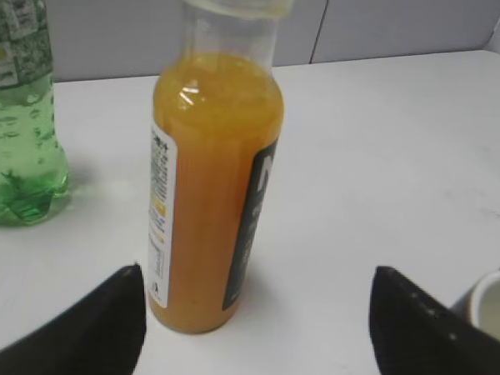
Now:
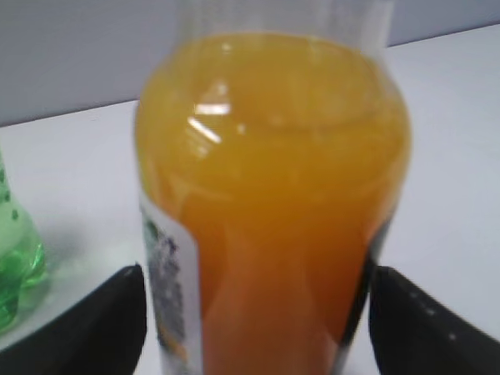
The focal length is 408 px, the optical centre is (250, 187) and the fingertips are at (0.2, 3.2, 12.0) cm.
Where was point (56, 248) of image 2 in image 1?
[76, 176]
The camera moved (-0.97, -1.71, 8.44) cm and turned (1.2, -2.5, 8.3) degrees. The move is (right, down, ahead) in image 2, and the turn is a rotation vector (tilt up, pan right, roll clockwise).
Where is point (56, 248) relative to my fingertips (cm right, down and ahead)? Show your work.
Same point in image 1: (76, 176)
Lens distortion: small
Without the rotation = (76, 176) rotated by (-1.2, 2.5, -8.3) degrees = (97, 208)
Disparity in x = 97 − 56 = 41 px
Pixels from centre = 97 − 250 = -153 px
Depth = (focal length × move right − pixels from centre × move ahead) ÷ disparity = (408 × (-0.97) − (-153) × 8.44) ÷ 41 = (-395.76 − (-1291.32)) ÷ 41 = 895.56 ÷ 41 = 21.8 cm
Right of the camera = (x − centre x) × depth ÷ focal length = (56 − 250) × 21.8 ÷ 408 = -10.4 cm
Down from the camera = (y − centre y) × depth ÷ focal length = (248 − 187) × 21.8 ÷ 408 = 3.3 cm
From the fingertips = (right, down, depth) − fingertips = (-10.4, 3.3, 21.8) − (0.2, 3.2, 12.0) = (-10.6, 0.1, 9.8) cm
Between the fingers? no
